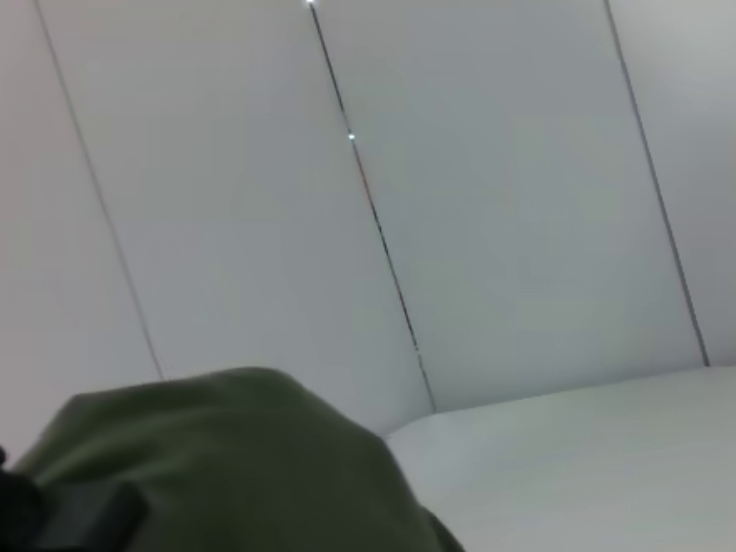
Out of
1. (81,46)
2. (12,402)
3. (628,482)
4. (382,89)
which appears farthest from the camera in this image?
(382,89)

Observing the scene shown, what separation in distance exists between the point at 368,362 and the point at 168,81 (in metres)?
0.408

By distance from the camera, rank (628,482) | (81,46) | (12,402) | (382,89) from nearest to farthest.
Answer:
(628,482) < (12,402) < (81,46) < (382,89)

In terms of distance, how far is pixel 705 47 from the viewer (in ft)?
3.242

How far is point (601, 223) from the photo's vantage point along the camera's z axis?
1.099 m

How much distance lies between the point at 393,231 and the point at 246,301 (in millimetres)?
248

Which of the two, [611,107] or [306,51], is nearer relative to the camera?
[611,107]

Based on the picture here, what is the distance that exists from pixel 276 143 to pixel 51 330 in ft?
1.245

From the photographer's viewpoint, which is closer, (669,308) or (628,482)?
(628,482)

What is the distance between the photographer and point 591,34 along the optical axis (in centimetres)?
106.6

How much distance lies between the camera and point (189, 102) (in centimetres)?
114.2

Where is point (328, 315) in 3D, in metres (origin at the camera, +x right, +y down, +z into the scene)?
(-0.048, 0.048, 1.226)

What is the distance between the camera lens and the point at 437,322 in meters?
1.283

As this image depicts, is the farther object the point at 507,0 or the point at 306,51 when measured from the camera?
the point at 306,51

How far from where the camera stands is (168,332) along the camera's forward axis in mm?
1059

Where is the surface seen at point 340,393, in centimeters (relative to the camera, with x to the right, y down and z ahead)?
(-3.3, 14.2, 121.4)

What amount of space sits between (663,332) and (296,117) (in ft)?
1.671

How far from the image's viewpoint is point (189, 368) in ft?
3.504

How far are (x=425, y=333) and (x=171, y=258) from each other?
36.8 centimetres

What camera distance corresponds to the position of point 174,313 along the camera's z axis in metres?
1.070

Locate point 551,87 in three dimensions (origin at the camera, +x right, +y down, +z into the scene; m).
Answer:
(0.201, -0.206, 1.109)

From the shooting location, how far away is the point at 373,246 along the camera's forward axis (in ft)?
4.276

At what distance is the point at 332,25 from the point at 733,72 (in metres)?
0.529
